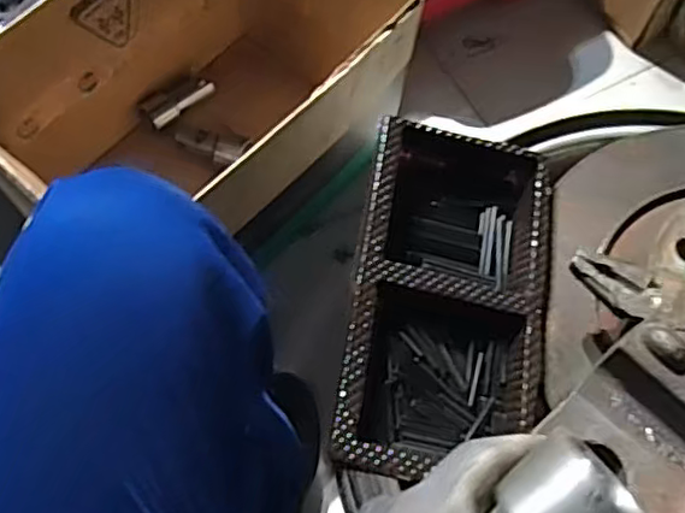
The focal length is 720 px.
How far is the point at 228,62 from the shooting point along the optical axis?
895 millimetres

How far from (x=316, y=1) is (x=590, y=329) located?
0.46 meters

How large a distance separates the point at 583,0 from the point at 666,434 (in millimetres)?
705

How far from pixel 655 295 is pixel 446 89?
549mm

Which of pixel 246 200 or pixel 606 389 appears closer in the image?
pixel 606 389

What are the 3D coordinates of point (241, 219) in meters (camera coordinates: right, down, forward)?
(-0.093, -0.034, 0.651)

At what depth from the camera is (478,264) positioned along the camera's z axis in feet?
1.61

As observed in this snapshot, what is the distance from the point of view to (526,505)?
28.2 cm

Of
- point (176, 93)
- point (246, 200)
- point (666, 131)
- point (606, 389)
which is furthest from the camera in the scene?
point (176, 93)

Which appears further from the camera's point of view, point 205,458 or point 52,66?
point 52,66

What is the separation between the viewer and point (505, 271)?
1.608 ft

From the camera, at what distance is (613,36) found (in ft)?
3.15

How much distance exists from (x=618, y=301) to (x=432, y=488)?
0.19 meters

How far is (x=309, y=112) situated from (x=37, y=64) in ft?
0.88

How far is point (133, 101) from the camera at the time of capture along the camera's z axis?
2.635ft

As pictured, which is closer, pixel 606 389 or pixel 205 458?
pixel 205 458

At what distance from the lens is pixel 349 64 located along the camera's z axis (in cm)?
61.4

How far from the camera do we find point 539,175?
19.24 inches

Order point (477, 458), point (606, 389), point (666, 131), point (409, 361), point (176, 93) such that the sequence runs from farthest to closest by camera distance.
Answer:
1. point (176, 93)
2. point (666, 131)
3. point (409, 361)
4. point (606, 389)
5. point (477, 458)

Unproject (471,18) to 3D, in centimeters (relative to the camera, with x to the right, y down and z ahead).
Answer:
(16.7, -31.1, 94.0)

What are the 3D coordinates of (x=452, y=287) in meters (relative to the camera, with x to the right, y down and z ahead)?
(0.066, 0.018, 0.454)

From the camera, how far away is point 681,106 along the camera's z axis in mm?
946

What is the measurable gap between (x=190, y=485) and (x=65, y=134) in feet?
1.66
